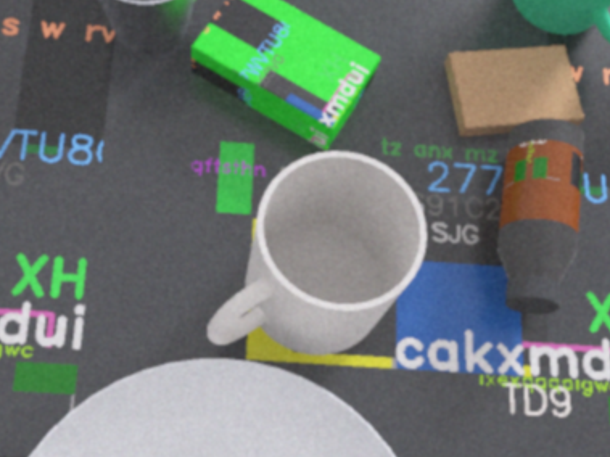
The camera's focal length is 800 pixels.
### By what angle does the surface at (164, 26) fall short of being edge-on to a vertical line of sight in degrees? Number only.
9

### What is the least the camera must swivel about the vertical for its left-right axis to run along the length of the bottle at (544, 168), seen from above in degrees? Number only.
81

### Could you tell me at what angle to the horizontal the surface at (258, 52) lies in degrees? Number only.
0

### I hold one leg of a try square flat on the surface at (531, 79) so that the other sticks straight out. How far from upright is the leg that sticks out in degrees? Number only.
0

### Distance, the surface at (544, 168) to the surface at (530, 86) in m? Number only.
0.082

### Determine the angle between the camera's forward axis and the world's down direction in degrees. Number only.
24

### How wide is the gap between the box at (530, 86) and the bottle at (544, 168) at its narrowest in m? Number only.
0.011

